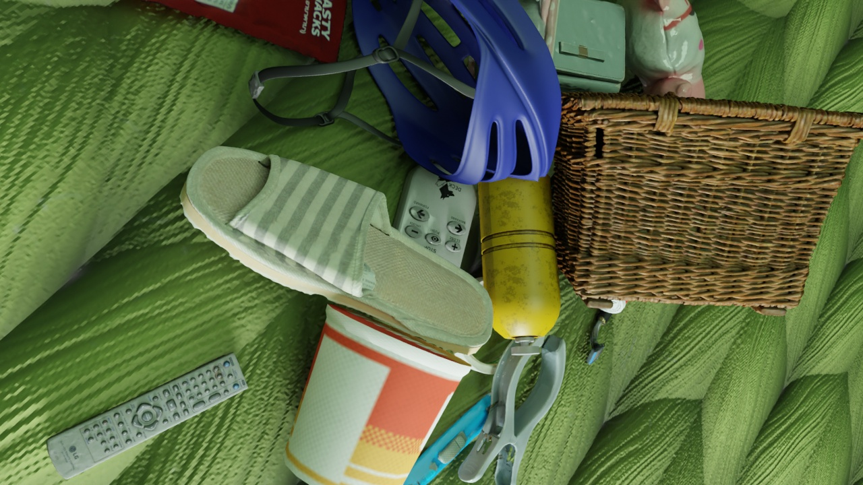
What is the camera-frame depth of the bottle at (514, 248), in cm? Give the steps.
Edge pixels: (511, 179), (526, 337)
True span parallel to the image plane ≈ 14.8 cm
Span in pixels = √((526 - 511)² + (337 - 179)²) = 159 px
Focal length ≈ 620 px
Depth = focal length × true span / span in pixels = 620 × 14.8 / 159 = 57.7 cm
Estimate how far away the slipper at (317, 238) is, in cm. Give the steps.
Edge pixels: (184, 182), (492, 305)
True span parallel to the image plane ≈ 26.0 cm
Span in pixels = √((492 - 184)² + (305 - 182)²) = 332 px
Depth = focal length × true span / span in pixels = 620 × 26.0 / 332 = 48.6 cm
